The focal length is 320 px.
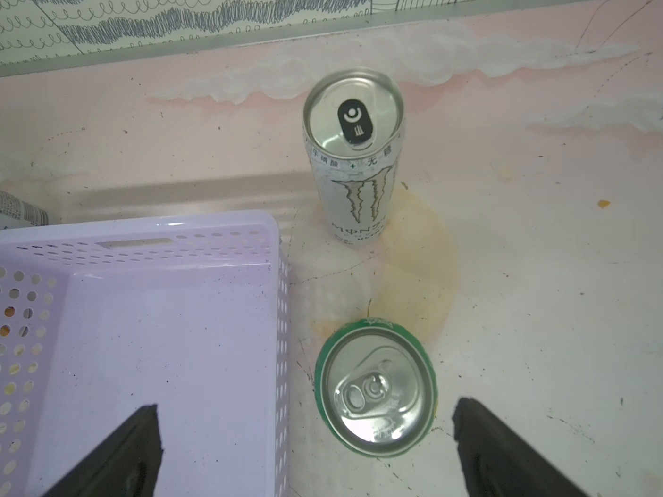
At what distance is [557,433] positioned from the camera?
251 mm

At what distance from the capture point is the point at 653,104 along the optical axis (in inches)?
12.36

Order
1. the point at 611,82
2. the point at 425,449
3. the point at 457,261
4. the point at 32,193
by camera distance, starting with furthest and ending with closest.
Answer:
the point at 32,193 → the point at 611,82 → the point at 457,261 → the point at 425,449

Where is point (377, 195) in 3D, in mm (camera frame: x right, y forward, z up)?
(28, 203, 32)

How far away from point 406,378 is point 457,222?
0.580ft

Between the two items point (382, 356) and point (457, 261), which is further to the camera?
point (457, 261)

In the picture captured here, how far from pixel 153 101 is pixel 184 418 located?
337 millimetres

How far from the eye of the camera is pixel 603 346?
0.867ft

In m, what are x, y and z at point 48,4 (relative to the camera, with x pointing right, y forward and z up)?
(-0.357, 0.360, 0.287)

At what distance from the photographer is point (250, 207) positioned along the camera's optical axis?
320mm

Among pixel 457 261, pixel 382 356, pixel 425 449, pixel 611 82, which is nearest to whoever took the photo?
pixel 382 356

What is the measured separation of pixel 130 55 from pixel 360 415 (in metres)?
0.494

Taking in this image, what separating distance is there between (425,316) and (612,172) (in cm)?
20.6

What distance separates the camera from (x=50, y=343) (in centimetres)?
28.8

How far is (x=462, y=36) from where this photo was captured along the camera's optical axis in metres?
0.355

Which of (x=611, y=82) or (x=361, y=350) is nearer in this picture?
(x=361, y=350)

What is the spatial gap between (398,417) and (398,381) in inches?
0.59

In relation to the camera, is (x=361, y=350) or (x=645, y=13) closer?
(x=361, y=350)

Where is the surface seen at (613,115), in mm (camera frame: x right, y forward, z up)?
(260, 314, 116)

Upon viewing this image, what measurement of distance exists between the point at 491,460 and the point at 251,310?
0.238 meters

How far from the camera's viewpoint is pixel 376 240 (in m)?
0.300

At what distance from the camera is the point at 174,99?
0.368 m

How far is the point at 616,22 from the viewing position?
342mm
